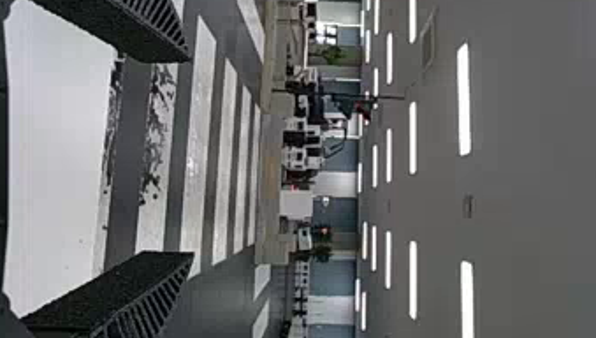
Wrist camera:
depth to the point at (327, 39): 41 ft
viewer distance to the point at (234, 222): 16 ft
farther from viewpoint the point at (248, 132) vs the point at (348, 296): the point at (348, 296)
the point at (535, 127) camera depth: 9 ft
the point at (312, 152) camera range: 33 ft
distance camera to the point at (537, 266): 9 ft
